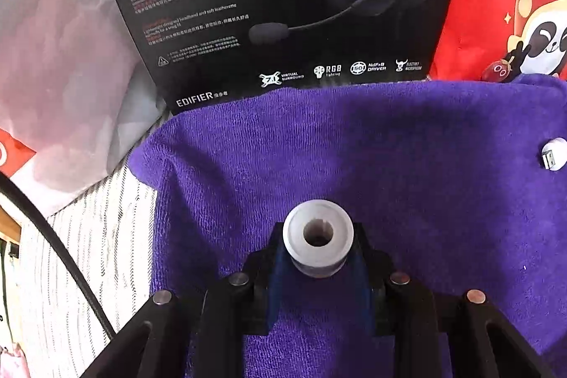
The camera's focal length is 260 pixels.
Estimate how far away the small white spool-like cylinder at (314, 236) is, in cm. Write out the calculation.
True size ≈ 2.8 cm
Edge pixels: (284, 224), (349, 250)
Apparent size = √((349 − 284)² + (250 − 224)²) = 70 px
Depth = focal length × true size / apparent size = 260 × 2.8 / 70 = 10.4 cm
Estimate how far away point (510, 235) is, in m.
0.121
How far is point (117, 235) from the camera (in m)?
0.130
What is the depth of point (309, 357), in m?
0.096
